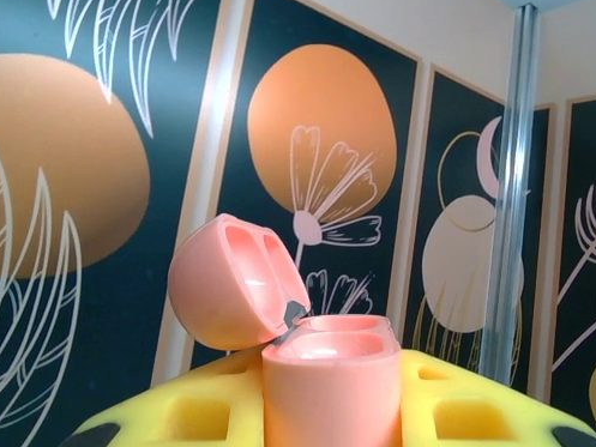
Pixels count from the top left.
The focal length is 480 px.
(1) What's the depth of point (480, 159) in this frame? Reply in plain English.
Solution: Approximately 876 mm.
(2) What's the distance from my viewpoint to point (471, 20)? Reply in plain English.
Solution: 861 mm, roughly.
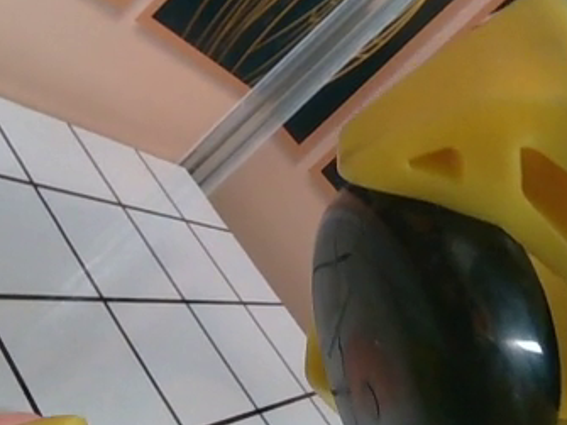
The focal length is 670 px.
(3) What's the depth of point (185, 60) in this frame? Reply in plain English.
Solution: Approximately 676 mm.
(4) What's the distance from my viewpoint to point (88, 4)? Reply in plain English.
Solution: 545 mm, roughly.
